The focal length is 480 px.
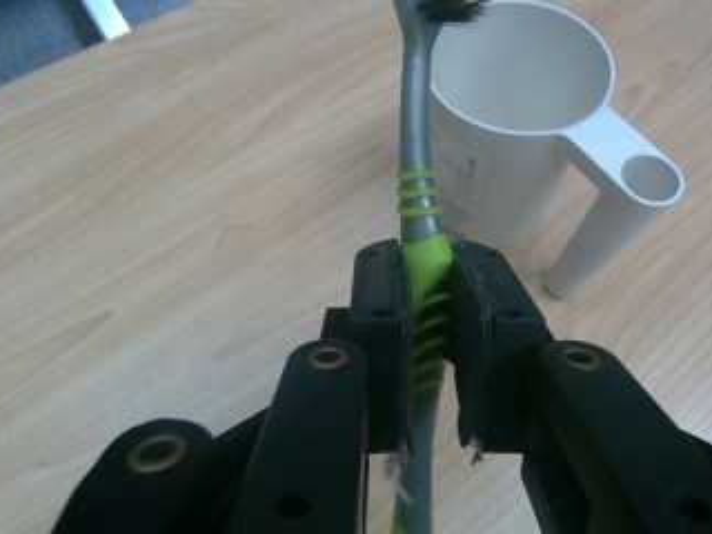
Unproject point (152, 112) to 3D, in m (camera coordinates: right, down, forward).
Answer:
(-0.130, -0.099, 0.315)

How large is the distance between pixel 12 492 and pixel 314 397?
23.1 cm

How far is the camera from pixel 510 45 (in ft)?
0.706

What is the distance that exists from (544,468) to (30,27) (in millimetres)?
1601

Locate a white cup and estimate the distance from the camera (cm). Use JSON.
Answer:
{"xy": [517, 105], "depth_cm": 23.3}

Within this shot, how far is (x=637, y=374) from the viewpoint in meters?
0.226

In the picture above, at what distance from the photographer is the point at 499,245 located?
0.254m

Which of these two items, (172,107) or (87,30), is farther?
(87,30)

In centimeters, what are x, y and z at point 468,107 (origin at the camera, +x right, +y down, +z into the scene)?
(5.6, -7.9, 23.6)

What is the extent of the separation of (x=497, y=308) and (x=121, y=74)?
338 millimetres

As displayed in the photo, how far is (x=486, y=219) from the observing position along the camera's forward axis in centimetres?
22.7

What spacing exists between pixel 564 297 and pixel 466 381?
178mm

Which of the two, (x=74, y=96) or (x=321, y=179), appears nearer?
(x=321, y=179)

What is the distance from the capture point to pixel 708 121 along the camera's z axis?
0.290 meters

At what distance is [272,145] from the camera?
29.8 centimetres

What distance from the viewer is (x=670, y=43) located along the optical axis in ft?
1.052

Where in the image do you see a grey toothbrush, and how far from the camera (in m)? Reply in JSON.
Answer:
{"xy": [419, 156], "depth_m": 0.099}

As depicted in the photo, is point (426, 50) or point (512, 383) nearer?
point (512, 383)

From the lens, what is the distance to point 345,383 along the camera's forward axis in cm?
6.8
